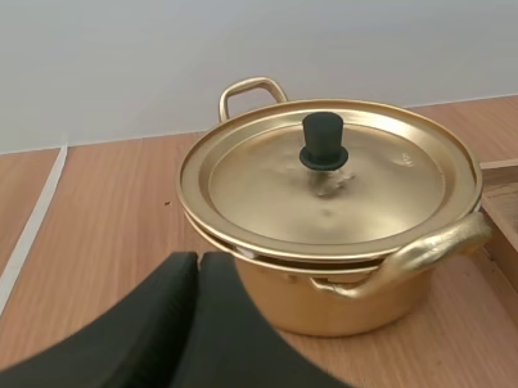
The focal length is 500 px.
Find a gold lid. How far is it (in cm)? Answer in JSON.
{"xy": [409, 179], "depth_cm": 27.1}
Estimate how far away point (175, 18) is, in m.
0.433
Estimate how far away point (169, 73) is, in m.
0.460
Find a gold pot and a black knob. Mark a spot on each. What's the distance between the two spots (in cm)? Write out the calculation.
Gold pot: at (338, 230), depth: about 23.8 cm
Black knob: at (324, 153), depth: about 27.6 cm
Gap across the image: about 3.6 cm
Depth gap = 27.6 - 23.8 = 3.8 cm
Total distance = sqrt(gap across the image^2 + depth gap^2) = sqrt(3.6^2 + 3.8^2) = 5.2 cm
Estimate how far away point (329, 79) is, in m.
0.478
